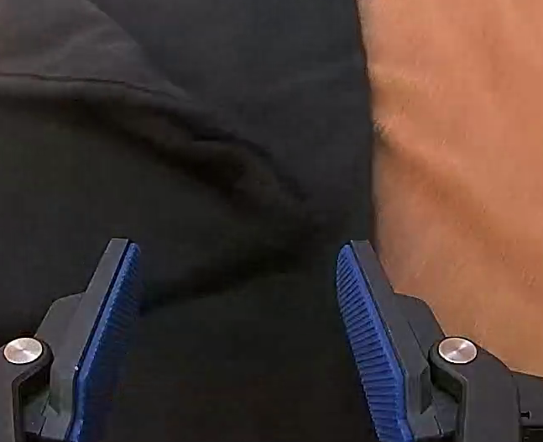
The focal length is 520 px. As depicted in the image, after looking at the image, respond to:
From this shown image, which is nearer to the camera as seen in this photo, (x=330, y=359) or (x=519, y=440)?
(x=519, y=440)

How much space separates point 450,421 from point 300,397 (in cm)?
11.2

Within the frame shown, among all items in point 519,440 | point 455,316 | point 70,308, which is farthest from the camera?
point 455,316

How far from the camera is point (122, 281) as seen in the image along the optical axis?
0.353ft

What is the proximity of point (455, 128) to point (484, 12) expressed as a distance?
0.065 meters

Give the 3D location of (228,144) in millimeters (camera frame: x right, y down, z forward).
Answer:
(-17, -29, 207)

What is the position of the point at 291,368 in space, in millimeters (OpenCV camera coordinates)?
(7, 52, 186)

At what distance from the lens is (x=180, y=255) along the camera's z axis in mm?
204

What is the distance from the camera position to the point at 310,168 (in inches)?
8.11

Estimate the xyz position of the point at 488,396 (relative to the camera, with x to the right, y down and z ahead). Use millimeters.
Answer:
(33, 28, 76)

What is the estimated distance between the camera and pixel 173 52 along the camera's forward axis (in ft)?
0.820

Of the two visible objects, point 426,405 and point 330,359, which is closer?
point 426,405

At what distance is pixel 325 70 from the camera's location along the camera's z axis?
0.733ft

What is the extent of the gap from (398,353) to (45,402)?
5.8 cm

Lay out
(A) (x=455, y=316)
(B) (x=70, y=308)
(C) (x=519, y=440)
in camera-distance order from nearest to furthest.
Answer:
(C) (x=519, y=440) → (B) (x=70, y=308) → (A) (x=455, y=316)

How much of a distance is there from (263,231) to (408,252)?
54 mm

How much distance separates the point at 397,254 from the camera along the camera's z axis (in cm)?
18.9

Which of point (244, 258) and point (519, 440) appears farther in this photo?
point (244, 258)

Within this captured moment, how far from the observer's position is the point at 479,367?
0.268 ft

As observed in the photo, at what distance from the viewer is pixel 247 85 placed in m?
0.228

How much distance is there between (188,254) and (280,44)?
0.103 meters

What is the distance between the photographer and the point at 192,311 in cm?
20.1
